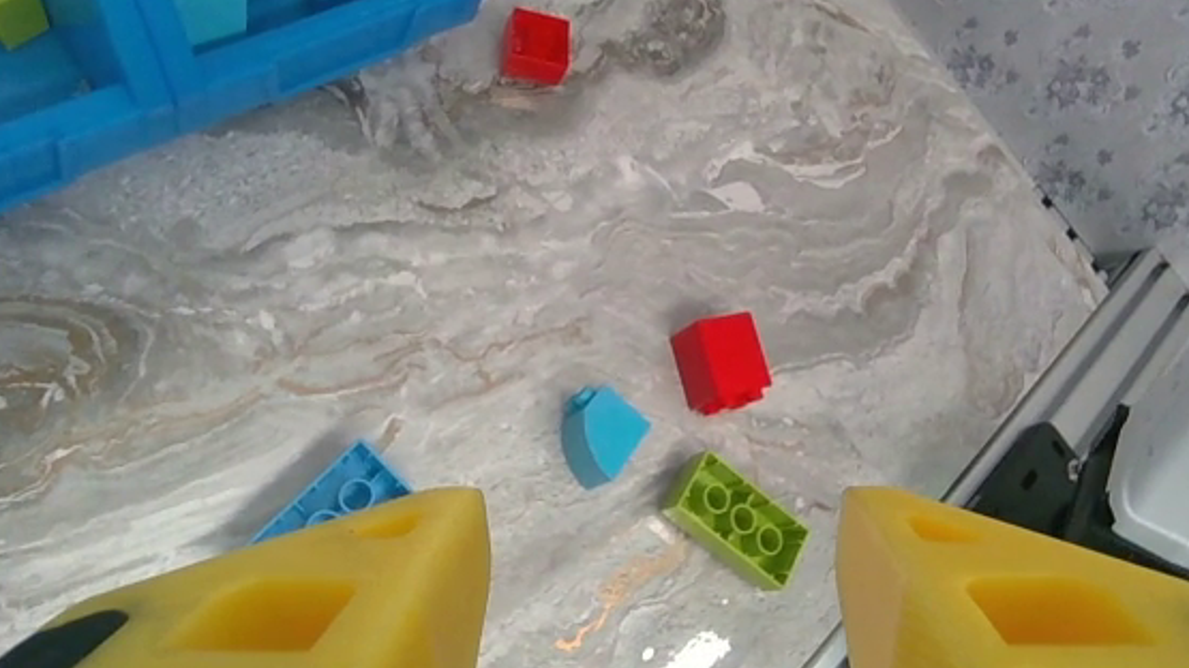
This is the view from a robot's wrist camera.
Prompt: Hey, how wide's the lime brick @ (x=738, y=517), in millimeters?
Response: 36

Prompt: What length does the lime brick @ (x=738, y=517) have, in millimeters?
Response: 68

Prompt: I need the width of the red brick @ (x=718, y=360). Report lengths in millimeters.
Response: 43

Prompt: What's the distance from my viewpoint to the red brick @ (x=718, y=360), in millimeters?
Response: 402

